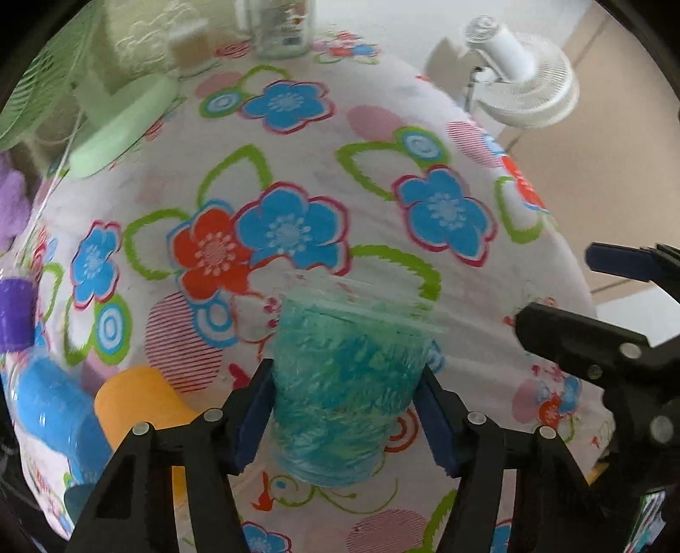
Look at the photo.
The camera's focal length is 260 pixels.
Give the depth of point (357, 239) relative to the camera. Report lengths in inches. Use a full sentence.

The distance from the camera to point (357, 239) is 6.4 in.

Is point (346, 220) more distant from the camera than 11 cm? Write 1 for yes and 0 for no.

1

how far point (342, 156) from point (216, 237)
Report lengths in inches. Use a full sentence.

A string stretched from point (342, 156) to point (216, 237) would measure 4.3 in.

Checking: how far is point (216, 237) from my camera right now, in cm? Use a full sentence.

The estimated depth of point (216, 237) from the camera is 15.5 cm.

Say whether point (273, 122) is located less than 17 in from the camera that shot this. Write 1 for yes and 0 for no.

1

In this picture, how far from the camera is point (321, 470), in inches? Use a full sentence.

From where the picture was taken, point (321, 470) is about 3.3 in away.

